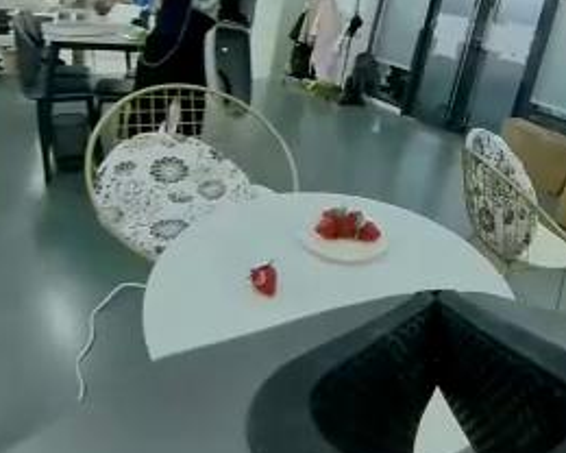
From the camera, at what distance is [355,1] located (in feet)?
12.512

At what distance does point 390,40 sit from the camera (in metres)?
3.934

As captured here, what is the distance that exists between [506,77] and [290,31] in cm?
340.0

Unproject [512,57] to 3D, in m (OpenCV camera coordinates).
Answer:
(2.460, -1.854, 2.714)

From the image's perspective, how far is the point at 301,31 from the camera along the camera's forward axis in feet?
13.946

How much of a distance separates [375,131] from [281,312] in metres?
3.404

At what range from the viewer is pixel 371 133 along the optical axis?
133.22 inches

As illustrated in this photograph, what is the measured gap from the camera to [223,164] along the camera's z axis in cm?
102.4

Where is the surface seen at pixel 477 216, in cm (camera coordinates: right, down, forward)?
(58.6, -0.6, 90.7)

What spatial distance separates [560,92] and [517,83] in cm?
52.9

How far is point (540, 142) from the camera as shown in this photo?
231.2 cm

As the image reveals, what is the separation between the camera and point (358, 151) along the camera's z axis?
9.655 ft

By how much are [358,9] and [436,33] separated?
1.145 meters

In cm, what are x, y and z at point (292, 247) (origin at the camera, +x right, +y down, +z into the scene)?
(1.4, 3.1, 51.9)

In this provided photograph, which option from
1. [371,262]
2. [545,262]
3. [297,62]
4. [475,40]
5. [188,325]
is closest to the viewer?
[188,325]

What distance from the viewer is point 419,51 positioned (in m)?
3.619

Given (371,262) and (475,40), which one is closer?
(371,262)

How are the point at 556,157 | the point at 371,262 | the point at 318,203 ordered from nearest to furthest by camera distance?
1. the point at 371,262
2. the point at 318,203
3. the point at 556,157

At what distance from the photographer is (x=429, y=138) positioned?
3445 mm

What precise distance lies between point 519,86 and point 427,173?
1707 millimetres

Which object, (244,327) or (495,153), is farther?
(495,153)

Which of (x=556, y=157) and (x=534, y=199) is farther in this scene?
(x=556, y=157)

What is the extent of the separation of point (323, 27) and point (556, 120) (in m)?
3.258
